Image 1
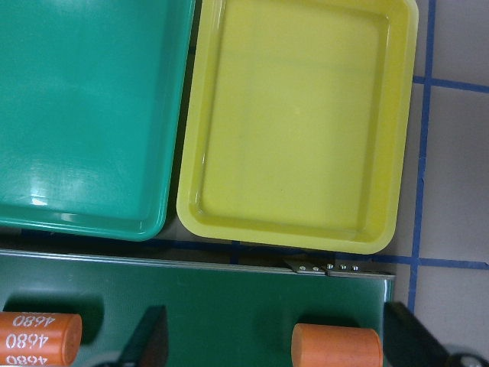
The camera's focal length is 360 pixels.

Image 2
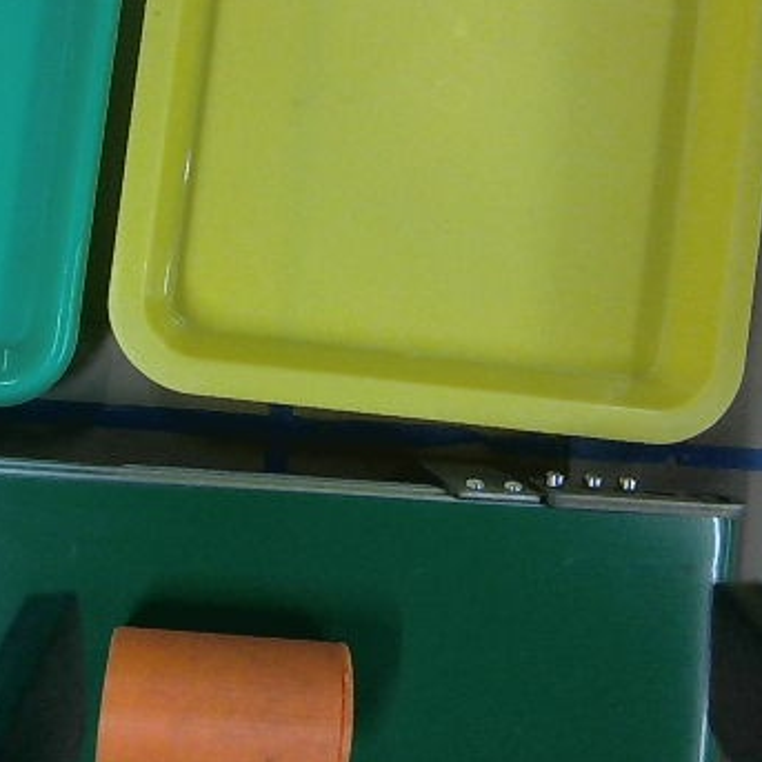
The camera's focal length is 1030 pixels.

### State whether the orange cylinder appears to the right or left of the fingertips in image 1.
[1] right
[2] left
[2] left

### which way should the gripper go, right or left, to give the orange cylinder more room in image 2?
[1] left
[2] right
[2] right

